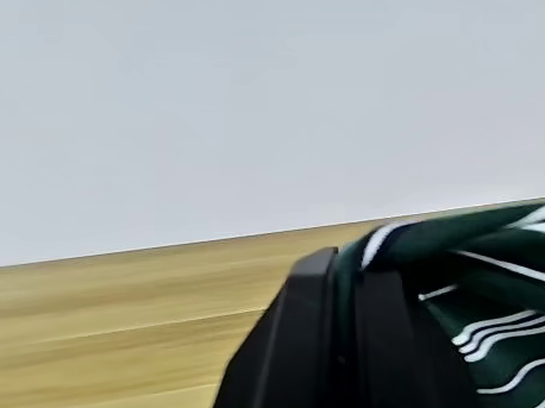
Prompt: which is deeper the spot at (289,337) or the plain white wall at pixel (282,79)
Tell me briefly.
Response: The plain white wall at pixel (282,79), I'd say.

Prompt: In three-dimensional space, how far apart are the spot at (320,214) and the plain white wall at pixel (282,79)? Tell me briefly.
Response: Estimated: 0.202 m.

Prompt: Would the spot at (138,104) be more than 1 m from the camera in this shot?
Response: No.

